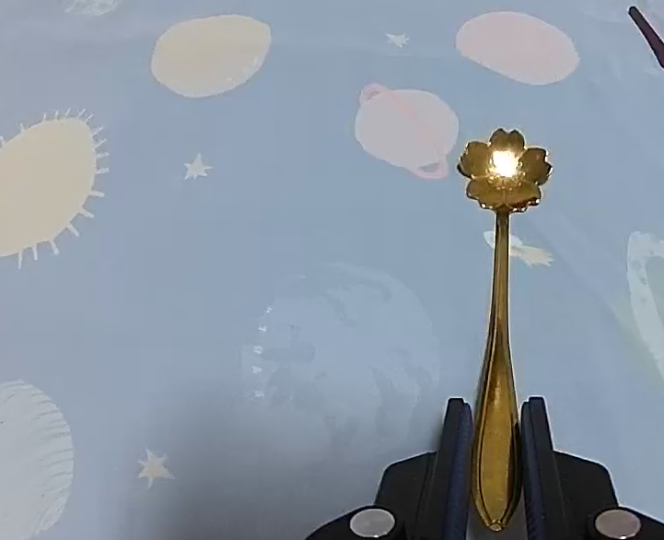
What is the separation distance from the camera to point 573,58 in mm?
198

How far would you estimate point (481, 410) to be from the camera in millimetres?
129

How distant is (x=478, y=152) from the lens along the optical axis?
0.569ft

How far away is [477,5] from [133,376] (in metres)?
0.194

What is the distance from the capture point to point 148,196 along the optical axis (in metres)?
0.177

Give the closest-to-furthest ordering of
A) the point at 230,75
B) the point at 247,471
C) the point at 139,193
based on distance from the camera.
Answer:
1. the point at 247,471
2. the point at 139,193
3. the point at 230,75

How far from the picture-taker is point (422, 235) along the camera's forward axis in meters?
0.161

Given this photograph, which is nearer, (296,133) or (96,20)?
(296,133)

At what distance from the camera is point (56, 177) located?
0.186 metres

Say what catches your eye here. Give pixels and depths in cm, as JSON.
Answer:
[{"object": "gold flower spoon", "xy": [499, 314], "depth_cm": 14.6}]

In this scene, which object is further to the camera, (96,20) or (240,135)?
(96,20)

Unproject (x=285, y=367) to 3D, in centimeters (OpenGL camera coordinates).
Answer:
(-1.2, -2.5, -14.5)

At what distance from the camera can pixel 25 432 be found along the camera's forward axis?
141 millimetres

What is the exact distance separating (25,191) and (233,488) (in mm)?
130

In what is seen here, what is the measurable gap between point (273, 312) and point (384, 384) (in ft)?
0.118

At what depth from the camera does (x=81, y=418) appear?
0.142 meters

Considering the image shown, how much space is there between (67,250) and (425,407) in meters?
0.121

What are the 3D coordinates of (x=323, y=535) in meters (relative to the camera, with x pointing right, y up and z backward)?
(-0.003, -0.039, -0.079)
